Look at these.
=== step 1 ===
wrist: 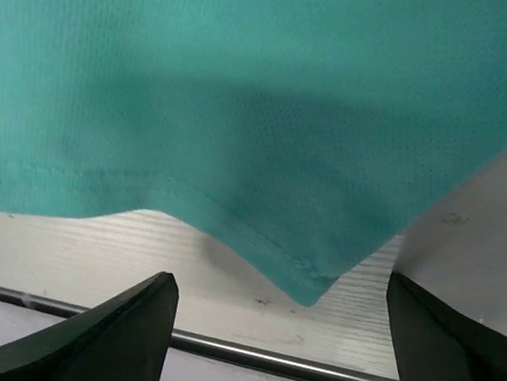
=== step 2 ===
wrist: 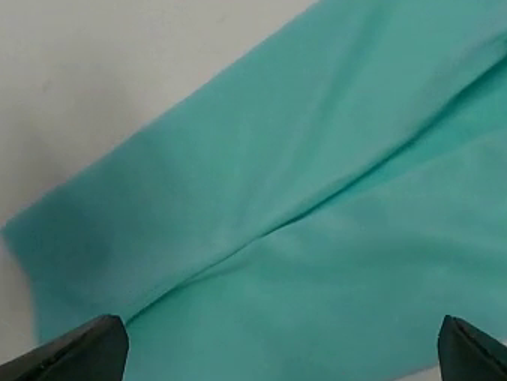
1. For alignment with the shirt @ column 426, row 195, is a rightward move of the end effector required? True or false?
True
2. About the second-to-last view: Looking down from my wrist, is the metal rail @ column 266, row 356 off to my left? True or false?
True
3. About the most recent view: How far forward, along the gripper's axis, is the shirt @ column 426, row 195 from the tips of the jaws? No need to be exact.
About 15 cm.
